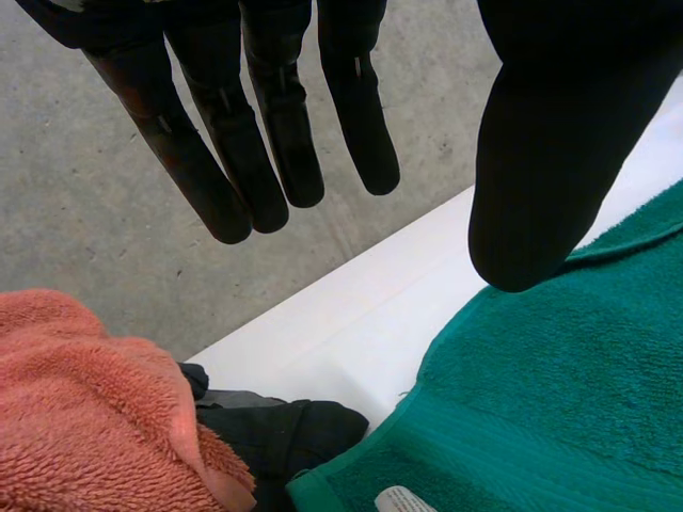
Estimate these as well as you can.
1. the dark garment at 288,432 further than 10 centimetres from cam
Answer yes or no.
Yes
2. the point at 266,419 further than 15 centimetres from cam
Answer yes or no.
Yes
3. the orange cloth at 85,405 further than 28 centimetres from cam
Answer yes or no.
No
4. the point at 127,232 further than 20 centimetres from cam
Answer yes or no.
Yes
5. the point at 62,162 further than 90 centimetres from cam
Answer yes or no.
No
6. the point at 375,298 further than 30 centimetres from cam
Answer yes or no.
Yes
